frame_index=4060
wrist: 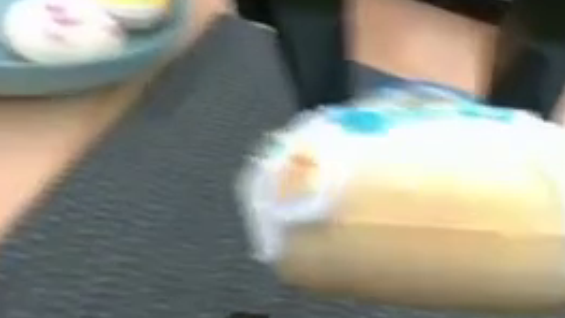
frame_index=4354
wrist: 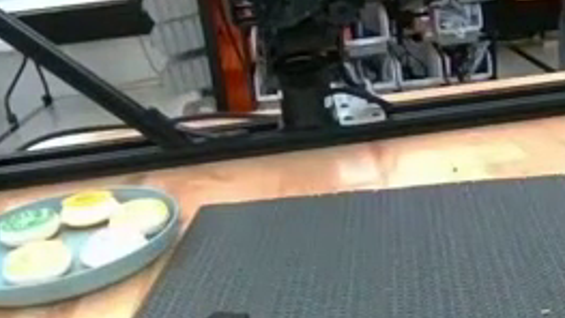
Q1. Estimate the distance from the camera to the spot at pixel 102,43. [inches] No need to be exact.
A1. 140 in.

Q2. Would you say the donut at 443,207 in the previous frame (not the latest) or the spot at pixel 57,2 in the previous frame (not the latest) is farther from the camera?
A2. The spot at pixel 57,2 in the previous frame (not the latest).

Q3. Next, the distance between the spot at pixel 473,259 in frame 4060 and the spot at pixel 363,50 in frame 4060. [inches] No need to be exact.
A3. 13 in.

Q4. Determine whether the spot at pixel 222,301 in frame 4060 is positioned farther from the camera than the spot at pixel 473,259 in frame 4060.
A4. Yes.

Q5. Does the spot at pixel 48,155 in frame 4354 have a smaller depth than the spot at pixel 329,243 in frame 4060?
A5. No.

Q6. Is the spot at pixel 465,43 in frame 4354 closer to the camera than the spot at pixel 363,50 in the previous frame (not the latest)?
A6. No.

